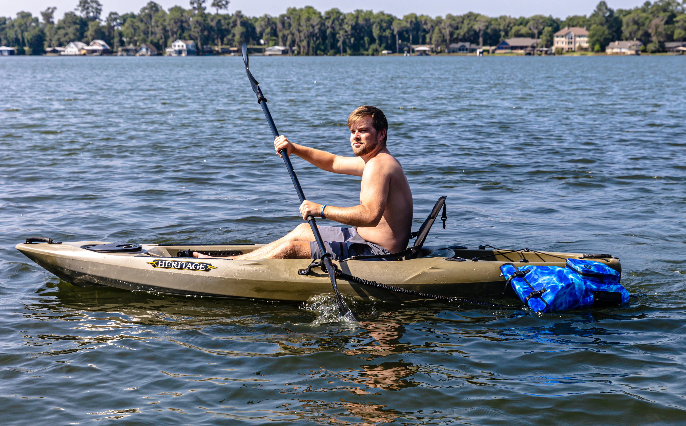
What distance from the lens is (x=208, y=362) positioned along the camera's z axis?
488cm

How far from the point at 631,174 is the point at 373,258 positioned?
7992 mm

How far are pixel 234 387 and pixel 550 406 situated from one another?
7.07ft

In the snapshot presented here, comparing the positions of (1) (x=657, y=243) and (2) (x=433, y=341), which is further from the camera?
(1) (x=657, y=243)

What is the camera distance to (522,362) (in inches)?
193

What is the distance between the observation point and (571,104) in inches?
1027

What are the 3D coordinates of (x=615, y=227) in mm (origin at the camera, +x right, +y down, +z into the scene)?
(3667, 195, 8625)

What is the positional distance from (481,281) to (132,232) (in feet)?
15.5

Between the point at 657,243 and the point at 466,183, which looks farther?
the point at 466,183

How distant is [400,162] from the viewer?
45.3 feet

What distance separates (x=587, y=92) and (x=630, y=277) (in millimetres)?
28839

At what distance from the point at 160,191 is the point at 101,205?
116cm

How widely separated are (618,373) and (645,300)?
5.48 ft

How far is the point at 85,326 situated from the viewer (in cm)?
557

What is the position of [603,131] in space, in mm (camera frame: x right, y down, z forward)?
(7270, -2281, 17891)

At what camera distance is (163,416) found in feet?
13.5

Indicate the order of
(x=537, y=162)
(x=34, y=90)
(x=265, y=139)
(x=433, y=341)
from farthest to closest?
(x=34, y=90), (x=265, y=139), (x=537, y=162), (x=433, y=341)

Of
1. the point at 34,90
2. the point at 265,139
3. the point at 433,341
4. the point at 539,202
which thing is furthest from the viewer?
the point at 34,90

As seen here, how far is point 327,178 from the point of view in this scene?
12.1 metres

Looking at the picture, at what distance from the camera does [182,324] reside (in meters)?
5.64

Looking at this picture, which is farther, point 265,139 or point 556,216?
point 265,139

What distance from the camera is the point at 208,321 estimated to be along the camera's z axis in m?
5.71

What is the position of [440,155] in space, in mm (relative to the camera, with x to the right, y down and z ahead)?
(2209, -1314, 14523)
